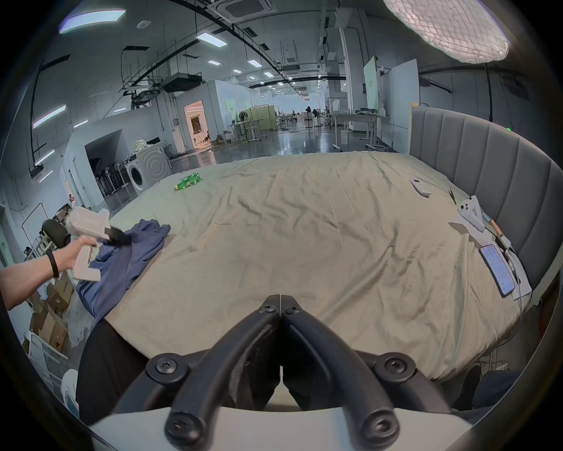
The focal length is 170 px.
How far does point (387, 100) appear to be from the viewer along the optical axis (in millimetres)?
2465

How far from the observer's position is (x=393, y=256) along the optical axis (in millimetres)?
294

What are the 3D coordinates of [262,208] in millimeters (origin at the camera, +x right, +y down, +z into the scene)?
(-61, -52, 510)

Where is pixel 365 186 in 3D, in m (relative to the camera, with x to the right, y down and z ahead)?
(0.303, -0.140, 0.546)

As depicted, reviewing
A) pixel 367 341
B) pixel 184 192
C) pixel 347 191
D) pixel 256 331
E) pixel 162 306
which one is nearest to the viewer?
pixel 256 331

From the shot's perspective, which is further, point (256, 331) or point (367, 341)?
point (367, 341)

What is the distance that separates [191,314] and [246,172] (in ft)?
2.38

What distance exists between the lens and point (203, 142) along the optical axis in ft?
20.54

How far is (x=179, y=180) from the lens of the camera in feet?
3.31

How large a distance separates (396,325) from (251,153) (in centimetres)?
411.7

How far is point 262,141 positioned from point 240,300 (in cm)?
543.3

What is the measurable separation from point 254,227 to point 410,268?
381 mm

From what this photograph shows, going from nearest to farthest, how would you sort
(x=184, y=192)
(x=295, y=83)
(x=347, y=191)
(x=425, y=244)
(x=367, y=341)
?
(x=367, y=341), (x=425, y=244), (x=347, y=191), (x=184, y=192), (x=295, y=83)

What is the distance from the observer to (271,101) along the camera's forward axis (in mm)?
5677

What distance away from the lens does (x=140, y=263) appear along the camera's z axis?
351 mm

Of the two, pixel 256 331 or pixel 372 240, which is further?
pixel 372 240

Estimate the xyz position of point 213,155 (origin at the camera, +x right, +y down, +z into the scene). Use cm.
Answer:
(-205.4, -212.9, 449.1)

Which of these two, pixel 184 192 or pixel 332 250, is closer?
pixel 332 250

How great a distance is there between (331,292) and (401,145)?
338.3 centimetres

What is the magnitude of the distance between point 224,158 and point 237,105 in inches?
159.76

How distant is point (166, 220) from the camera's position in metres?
0.55

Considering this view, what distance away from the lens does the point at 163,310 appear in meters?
0.25

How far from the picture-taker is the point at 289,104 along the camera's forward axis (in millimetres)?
5674
